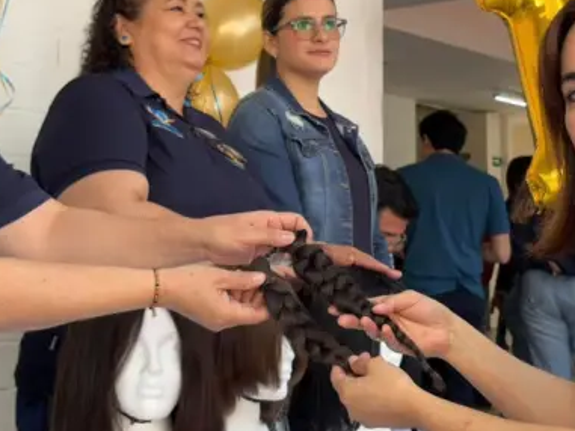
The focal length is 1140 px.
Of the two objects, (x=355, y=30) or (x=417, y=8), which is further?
(x=417, y=8)

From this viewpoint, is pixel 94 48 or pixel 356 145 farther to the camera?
pixel 356 145

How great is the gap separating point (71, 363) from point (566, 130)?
844mm

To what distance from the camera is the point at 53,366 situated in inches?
88.2

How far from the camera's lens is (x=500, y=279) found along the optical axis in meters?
5.78

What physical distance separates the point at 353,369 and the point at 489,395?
0.25 metres

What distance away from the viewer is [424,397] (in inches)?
53.2

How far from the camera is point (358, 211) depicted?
2.84m

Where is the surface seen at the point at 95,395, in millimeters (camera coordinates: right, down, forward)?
(-289, 271, 1738)

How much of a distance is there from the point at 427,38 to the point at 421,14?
55 cm

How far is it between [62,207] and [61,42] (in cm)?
128

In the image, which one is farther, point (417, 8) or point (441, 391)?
point (417, 8)

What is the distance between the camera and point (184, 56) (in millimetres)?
2385

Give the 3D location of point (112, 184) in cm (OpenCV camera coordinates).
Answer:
(-32, -6, 206)

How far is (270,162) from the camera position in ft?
8.86

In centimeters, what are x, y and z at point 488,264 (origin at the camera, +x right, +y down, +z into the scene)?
(112, 27, 645)

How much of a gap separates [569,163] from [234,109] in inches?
64.3

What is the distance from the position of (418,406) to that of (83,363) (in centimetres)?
62

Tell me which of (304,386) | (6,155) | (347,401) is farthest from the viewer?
(6,155)

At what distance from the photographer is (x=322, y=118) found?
9.39 ft

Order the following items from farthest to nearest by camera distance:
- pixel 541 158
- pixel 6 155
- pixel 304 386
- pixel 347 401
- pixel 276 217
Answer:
pixel 541 158, pixel 6 155, pixel 304 386, pixel 276 217, pixel 347 401

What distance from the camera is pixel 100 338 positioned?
175cm

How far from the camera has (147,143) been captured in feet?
7.08
